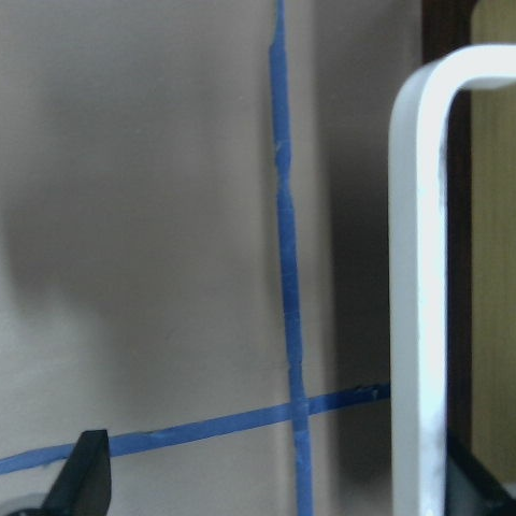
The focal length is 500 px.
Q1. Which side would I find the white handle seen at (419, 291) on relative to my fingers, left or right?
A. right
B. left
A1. A

